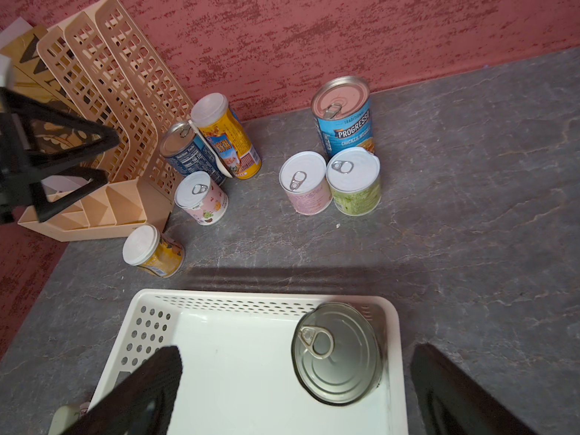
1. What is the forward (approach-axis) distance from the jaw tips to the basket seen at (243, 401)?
Something like 12.2 centimetres.
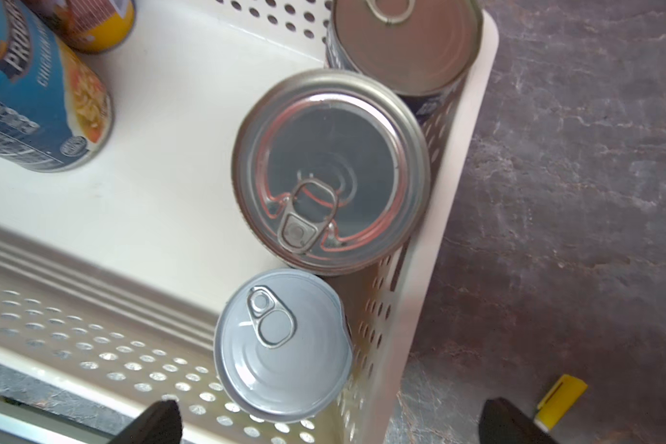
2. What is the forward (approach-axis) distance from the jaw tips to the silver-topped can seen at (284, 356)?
Something like 6.7 centimetres.
